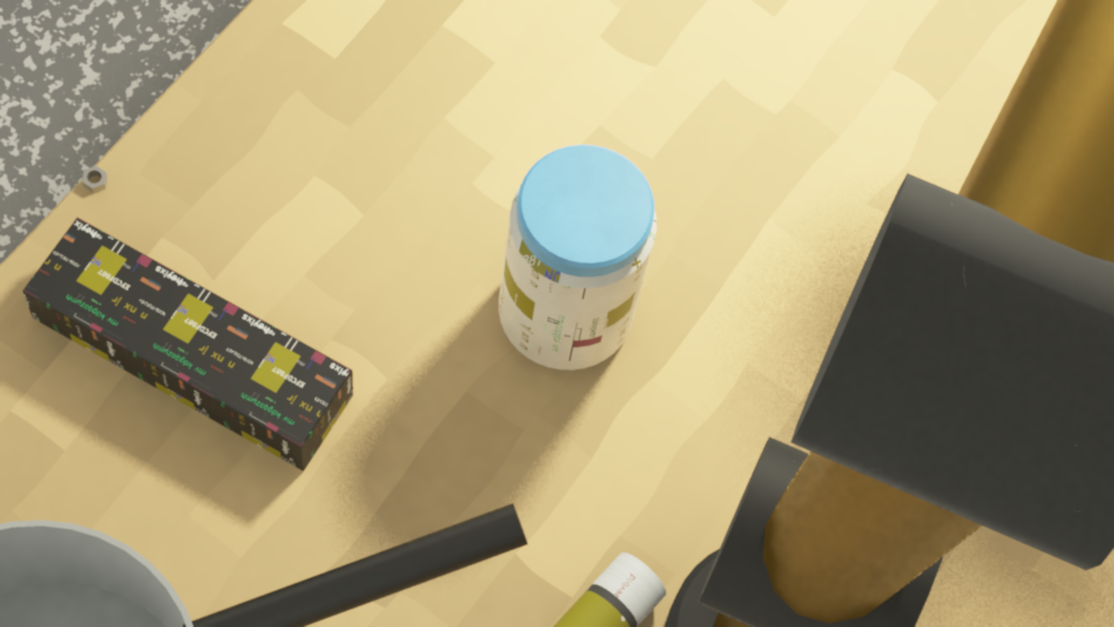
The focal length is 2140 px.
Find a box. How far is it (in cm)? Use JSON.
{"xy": [190, 343], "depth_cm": 115.9}
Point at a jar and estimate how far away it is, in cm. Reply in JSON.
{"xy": [576, 256], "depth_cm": 108.8}
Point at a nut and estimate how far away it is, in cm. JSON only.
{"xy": [92, 173], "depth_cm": 123.5}
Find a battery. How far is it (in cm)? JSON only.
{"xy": [617, 596], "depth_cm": 112.7}
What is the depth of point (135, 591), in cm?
111.5
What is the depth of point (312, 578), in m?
1.047
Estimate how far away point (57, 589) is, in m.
1.135
